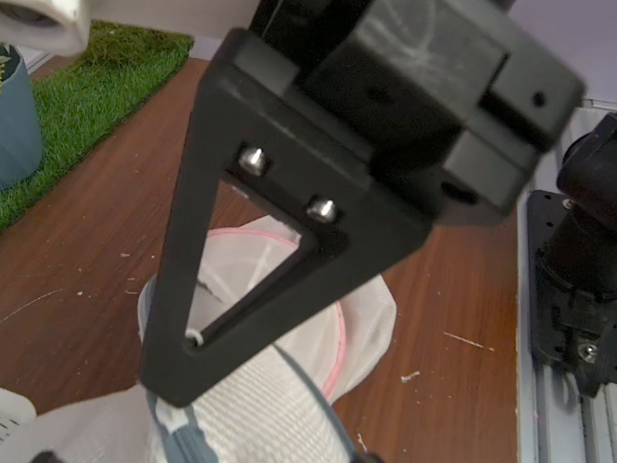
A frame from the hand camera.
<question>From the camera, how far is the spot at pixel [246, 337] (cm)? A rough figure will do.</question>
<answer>12 centimetres</answer>
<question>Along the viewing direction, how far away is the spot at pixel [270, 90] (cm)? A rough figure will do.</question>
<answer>10 centimetres</answer>
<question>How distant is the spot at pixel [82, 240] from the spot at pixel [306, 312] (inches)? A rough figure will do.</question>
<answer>15 inches</answer>
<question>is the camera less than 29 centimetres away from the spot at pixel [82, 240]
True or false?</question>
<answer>false</answer>
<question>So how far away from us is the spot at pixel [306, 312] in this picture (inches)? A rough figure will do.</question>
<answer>5 inches</answer>
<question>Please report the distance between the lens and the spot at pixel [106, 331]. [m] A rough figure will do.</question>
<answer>0.37 metres</answer>
